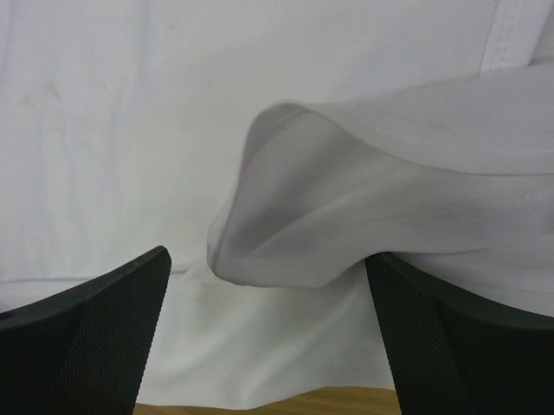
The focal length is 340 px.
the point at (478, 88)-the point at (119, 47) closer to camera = The point at (478, 88).
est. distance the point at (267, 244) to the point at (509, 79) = 122mm.
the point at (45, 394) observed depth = 72mm.
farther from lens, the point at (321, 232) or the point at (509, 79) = The point at (321, 232).
